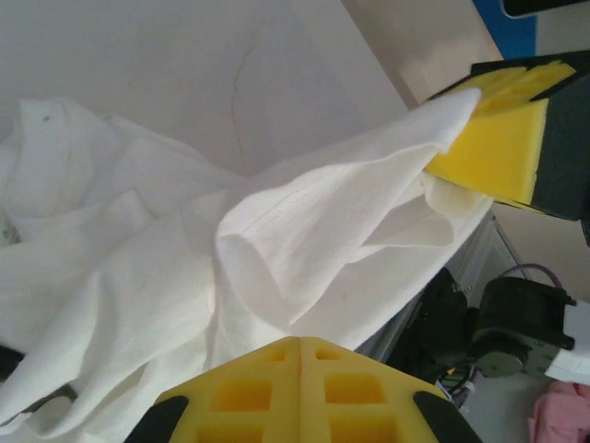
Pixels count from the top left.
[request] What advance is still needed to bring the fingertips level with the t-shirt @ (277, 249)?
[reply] Roughly 0.058 metres.
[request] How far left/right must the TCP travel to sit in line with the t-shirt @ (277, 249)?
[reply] Left 0.009 metres.
